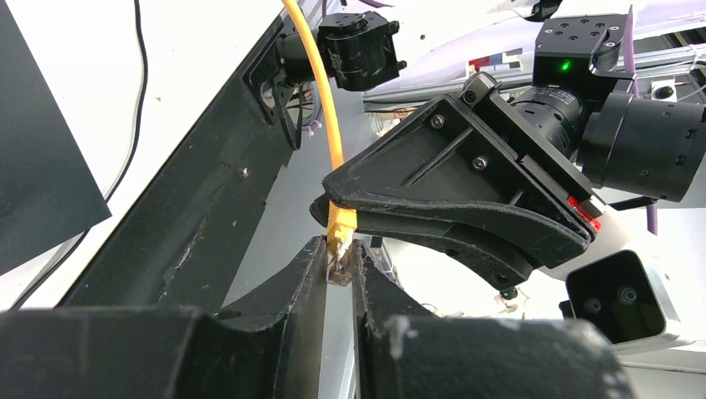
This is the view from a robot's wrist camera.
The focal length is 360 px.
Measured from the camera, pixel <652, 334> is 16 centimeters away.
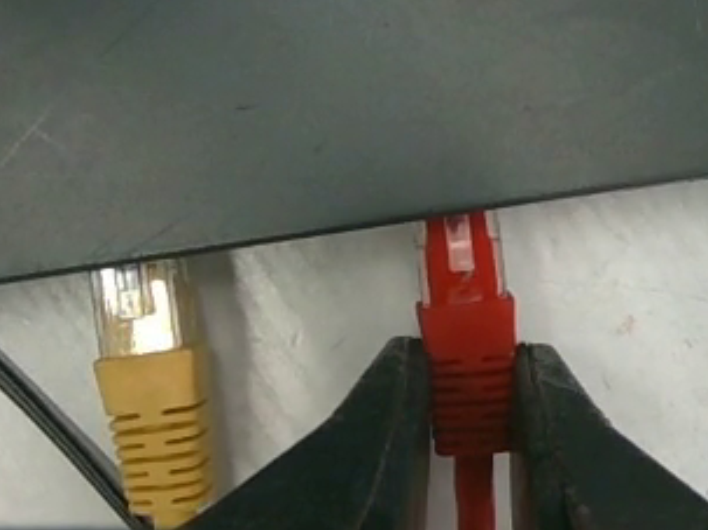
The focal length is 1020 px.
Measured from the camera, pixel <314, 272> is 16 centimeters away.
